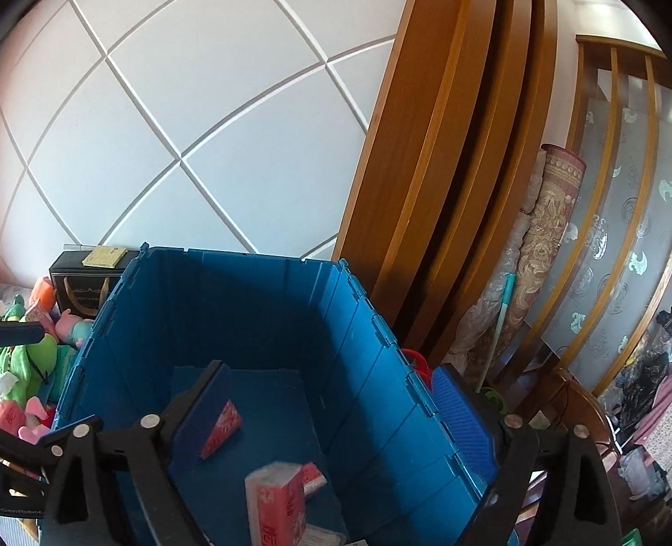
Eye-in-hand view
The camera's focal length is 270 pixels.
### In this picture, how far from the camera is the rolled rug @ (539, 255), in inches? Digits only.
29.9

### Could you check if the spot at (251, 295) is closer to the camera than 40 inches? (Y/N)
Y

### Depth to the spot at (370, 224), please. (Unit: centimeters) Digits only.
63.5

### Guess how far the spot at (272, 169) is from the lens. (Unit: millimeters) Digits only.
625

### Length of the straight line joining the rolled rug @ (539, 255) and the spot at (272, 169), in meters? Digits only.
0.893

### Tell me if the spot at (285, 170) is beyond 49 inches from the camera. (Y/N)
N

